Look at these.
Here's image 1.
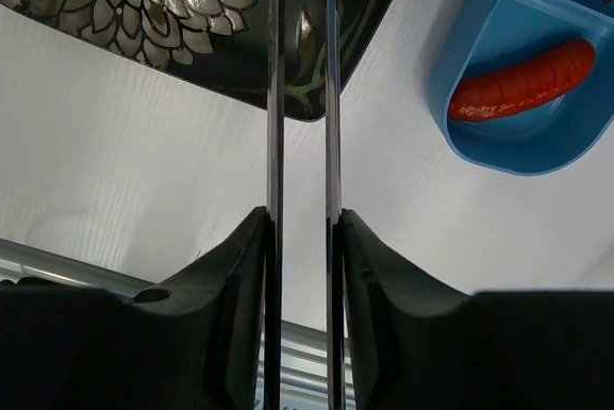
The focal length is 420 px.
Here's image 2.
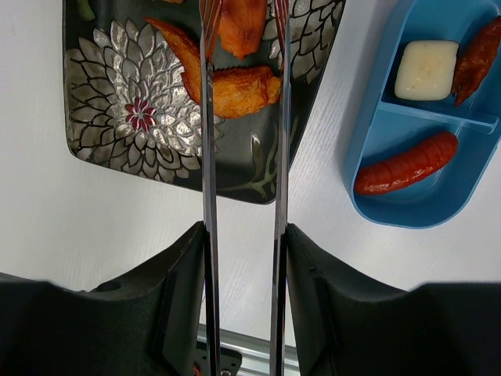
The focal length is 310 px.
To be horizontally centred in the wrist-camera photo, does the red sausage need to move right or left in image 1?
left
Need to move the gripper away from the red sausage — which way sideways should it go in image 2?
left
